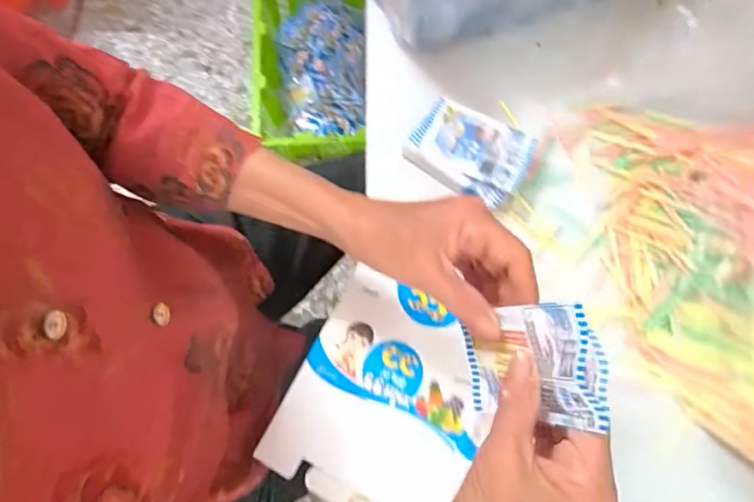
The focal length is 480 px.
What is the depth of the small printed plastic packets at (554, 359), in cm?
27.8
